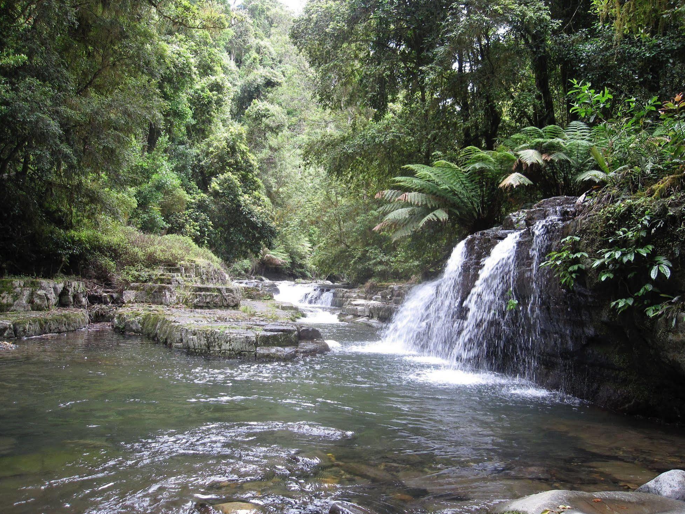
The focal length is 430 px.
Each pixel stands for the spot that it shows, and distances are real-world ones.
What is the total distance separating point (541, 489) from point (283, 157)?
28.5m

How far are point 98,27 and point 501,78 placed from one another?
27.9 feet

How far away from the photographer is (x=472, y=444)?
11.1 ft

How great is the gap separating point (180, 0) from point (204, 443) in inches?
416

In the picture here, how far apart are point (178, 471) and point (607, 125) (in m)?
6.26

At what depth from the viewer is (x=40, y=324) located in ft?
25.1

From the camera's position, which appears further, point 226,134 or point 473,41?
point 226,134

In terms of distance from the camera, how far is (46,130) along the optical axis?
6.92 metres

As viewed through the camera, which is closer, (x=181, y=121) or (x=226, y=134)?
(x=181, y=121)

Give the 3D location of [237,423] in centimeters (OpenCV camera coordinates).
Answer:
(-88, 140, 361)

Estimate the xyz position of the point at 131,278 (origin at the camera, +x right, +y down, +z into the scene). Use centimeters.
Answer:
(-555, 56, 1135)

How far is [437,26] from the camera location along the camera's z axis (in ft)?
34.8

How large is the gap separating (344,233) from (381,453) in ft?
52.1

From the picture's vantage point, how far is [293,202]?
28.1 meters

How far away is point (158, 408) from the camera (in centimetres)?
393

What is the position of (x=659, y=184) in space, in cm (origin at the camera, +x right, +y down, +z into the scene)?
(314, -72, 425)

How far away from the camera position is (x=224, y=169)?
20.5 metres

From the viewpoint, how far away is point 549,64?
35.1ft

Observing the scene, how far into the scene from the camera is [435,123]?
36.6ft

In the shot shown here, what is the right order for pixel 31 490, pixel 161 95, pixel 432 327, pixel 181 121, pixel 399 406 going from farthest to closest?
pixel 181 121 → pixel 161 95 → pixel 432 327 → pixel 399 406 → pixel 31 490

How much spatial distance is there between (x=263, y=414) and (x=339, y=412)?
708 mm

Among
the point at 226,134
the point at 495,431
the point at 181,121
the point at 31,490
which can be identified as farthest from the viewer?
the point at 226,134

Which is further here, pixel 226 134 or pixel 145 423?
pixel 226 134
